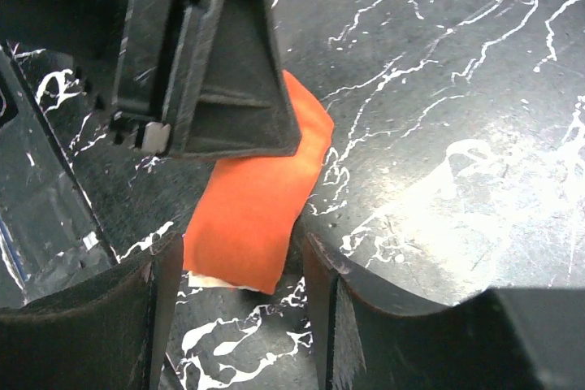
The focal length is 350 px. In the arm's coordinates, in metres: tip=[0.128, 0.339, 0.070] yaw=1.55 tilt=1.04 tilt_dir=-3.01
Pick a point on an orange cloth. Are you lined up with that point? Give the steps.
Orange cloth: at (253, 201)
Spot straight below the gripper: (256, 241)
Gap right in the image ~ 0.000 m
Gap up in the image ~ 0.019 m
Image right, in the arm's axes = (cos(yaw), sin(yaw)) = (cos(1.55), sin(1.55)) = (0.021, 1.000)
Image up, in the arm's axes = (-sin(yaw), cos(yaw)) = (-1.000, 0.021)
Move = gap right * image right + gap up * image up = 0.000 * (0.021, 1.000) + 0.019 * (-1.000, 0.021) = (-0.019, 0.000) m
New position = tip + move = (0.128, 0.339) + (-0.019, 0.000) = (0.109, 0.339) m
Distance to move = sqrt((-0.019)**2 + 0.000**2) = 0.019 m
Lined up (within 0.02 m)? 0.019 < 0.02, so yes
